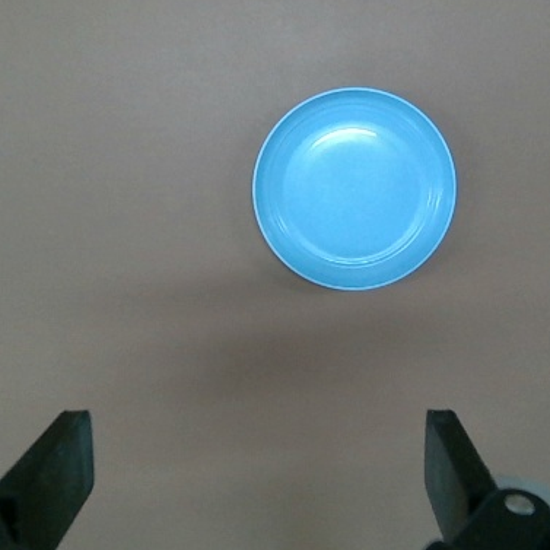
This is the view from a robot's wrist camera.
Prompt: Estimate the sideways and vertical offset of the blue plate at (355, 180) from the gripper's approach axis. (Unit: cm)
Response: right 6.8; up 5.6

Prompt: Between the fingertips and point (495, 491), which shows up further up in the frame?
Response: the fingertips

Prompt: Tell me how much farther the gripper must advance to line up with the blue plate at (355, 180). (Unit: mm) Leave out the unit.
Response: 408

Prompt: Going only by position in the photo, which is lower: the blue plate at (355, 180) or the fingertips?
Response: the fingertips

